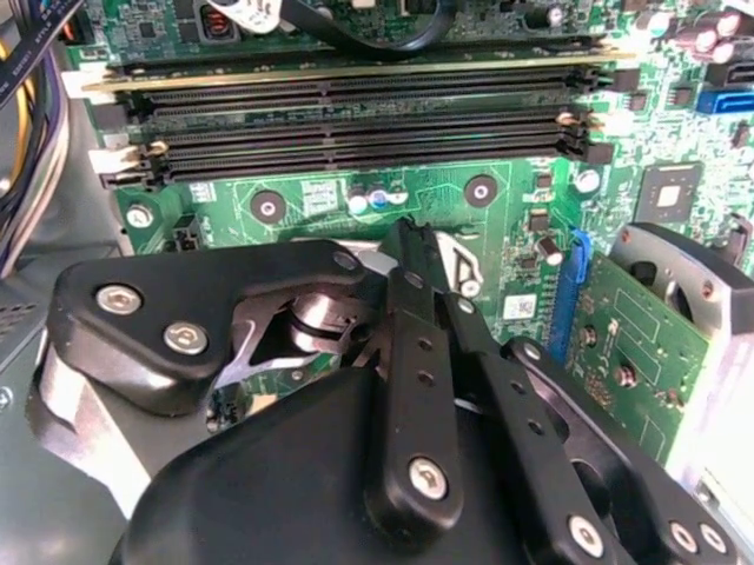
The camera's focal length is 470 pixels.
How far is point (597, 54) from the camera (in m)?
0.118
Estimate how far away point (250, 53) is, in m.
0.137
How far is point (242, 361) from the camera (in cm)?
9.9
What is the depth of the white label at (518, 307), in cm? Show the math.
True size ≈ 1.3 cm
Opposite edges: (504, 307), (535, 307)
Size in pixels = 535 - 504 = 31 px
Depth = focal length · true size / size in pixels = 470 · 1.3 / 31 = 19.7 cm
